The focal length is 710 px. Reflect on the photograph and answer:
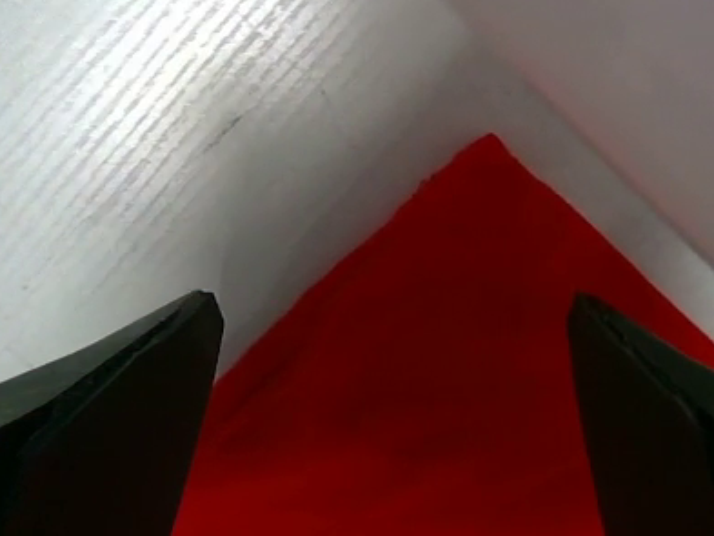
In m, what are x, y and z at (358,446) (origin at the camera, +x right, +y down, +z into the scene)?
(0.001, 0.042, 0.171)

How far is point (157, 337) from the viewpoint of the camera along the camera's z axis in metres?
0.120

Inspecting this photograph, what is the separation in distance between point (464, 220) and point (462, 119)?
2.2 centimetres

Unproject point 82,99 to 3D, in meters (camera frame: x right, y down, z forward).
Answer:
(-0.055, -0.034, 0.146)

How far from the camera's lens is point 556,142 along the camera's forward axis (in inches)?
5.78

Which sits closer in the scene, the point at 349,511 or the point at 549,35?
the point at 549,35

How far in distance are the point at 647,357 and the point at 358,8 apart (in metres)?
0.085

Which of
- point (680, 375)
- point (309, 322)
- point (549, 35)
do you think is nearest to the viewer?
point (680, 375)

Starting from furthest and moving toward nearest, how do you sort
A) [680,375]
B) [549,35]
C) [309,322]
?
[309,322], [549,35], [680,375]

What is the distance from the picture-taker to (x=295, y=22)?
0.459 ft

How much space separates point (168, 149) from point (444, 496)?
10.4 cm

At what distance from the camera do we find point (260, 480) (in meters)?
0.175

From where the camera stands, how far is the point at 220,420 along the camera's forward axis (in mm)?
169

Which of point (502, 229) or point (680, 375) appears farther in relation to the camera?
point (502, 229)

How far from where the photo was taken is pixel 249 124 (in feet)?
0.481

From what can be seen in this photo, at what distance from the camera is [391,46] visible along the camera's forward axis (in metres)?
0.141

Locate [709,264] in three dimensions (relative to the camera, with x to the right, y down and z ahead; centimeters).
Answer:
(8.0, -0.1, 15.6)

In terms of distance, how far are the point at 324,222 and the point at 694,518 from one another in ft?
0.310

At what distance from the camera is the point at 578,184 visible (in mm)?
150

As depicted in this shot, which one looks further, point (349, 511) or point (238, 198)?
point (349, 511)

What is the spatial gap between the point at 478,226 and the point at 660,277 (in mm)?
44

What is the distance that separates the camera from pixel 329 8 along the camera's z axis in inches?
5.47

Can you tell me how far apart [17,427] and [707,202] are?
0.451 feet
